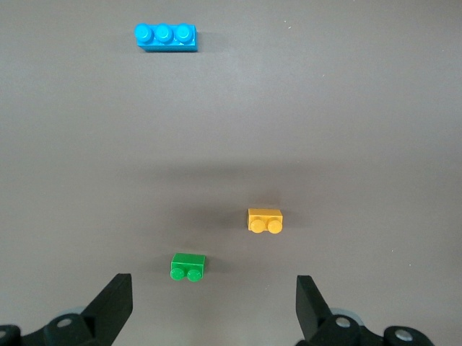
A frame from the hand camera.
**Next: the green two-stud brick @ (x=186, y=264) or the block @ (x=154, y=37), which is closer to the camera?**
the block

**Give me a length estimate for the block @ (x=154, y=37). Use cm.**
9.6 centimetres

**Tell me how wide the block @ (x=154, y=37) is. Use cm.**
4.3 centimetres

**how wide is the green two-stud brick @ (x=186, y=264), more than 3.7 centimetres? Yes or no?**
yes

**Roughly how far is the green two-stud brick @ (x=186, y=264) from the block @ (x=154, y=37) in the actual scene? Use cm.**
40.9 centimetres

